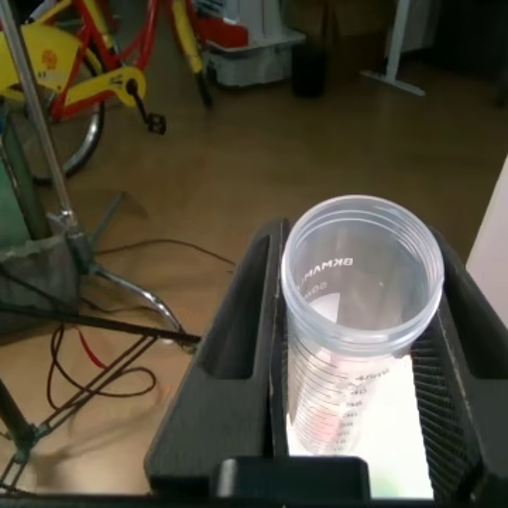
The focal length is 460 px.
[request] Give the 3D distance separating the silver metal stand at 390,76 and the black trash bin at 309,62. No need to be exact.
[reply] 600 millimeters
